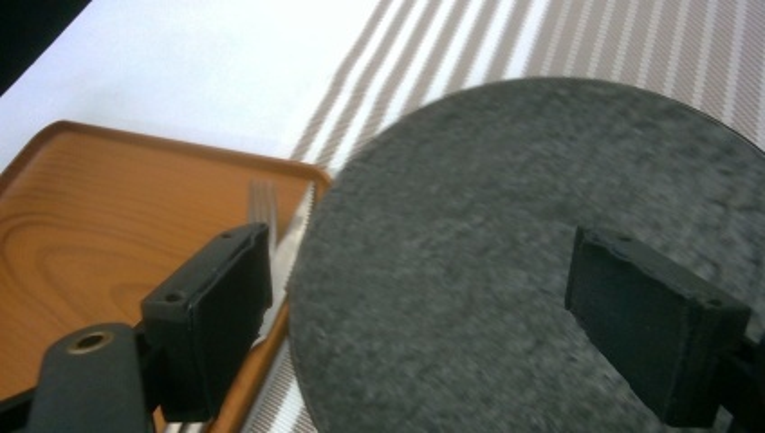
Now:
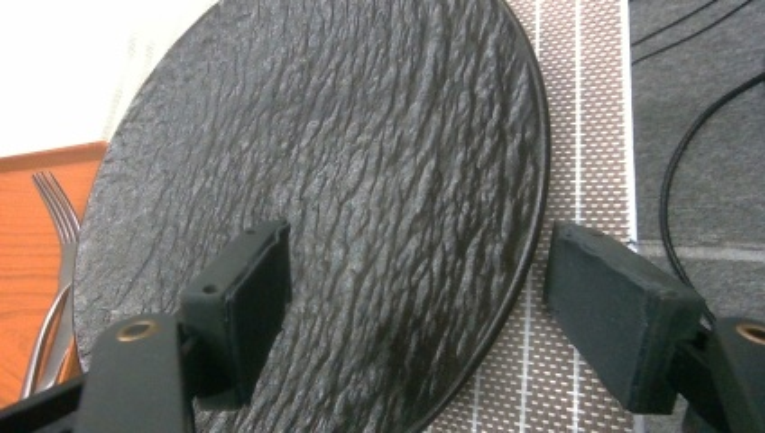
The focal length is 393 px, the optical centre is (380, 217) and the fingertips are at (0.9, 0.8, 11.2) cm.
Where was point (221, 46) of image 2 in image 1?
[464, 124]
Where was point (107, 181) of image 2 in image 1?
[329, 208]
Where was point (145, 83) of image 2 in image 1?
[382, 133]
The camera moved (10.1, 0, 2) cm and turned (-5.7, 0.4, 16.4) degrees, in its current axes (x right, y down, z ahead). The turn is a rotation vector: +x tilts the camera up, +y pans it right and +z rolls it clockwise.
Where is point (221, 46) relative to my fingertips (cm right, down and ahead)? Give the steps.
In image 1: (464, 124)
Lens distortion: small
Corrected for the turn = (464, 124) rotated by (5.7, -0.4, -16.4) degrees = (428, 62)
Parallax in x = 428 - 221 = 207 px
Pixels from centre = 428 - 380 = 48 px
Depth = (focal length * move right - pixels from centre * move ahead) / parallax = (393 * 10.1 - 48 * 2) / 207 = (3969.3 - 96) / 207 = 3873.3 / 207 = 18.7 cm
Right of the camera = (x - centre x) * depth / focal length = (221 - 380) * 18.7 / 393 = -7.6 cm
Down from the camera = (y - centre y) * depth / focal length = (46 - 217) * 18.7 / 393 = -8.1 cm
Offset = (right, down, depth) - fingertips = (-7.6, -8.1, 18.7) - (0.9, 0.8, 11.2) = (-8.5, -8.9, 7.5) cm
Would closing now pinch that exact spot? no
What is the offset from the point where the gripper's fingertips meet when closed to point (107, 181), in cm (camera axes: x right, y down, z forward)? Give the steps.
In image 1: (329, 208)
Lens distortion: small
Corrected for the turn = (329, 208) rotated by (5.7, -0.4, -16.4) degrees = (320, 184)
Parallax in x = 320 - 107 = 213 px
Pixels from centre = 320 - 380 = -60 px
Depth = (focal length * move right - pixels from centre * move ahead) / parallax = (393 * 10.1 - (-60) * 2) / 213 = (3969.3 - (-120)) / 213 = 4089.3 / 213 = 19.2 cm
Right of the camera: about -13.5 cm
Down from the camera: about -1.8 cm
Offset = (right, down, depth) - fingertips = (-13.5, -1.8, 19.2) - (0.9, 0.8, 11.2) = (-14.4, -2.6, 8.0) cm
Would closing now pinch that exact spot? no
